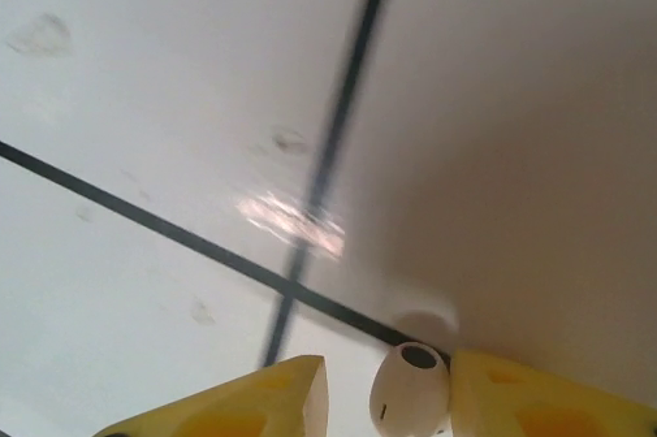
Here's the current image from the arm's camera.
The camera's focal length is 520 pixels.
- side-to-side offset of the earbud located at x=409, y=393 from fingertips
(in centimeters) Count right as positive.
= +0.4
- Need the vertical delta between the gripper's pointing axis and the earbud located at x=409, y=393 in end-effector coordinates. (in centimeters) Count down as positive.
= +0.2
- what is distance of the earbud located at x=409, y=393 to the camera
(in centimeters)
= 9.3
